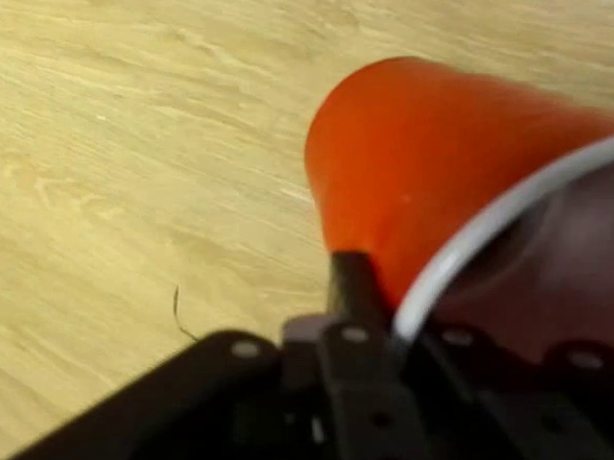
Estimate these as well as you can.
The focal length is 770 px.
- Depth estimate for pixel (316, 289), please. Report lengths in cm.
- 36.3 centimeters
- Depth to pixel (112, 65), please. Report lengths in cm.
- 37.5 centimeters
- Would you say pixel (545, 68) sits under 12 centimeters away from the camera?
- no
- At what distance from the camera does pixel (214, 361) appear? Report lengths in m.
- 0.117 meters
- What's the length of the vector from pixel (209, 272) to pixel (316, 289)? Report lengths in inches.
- 2.5 inches
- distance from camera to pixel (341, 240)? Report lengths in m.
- 0.185 meters
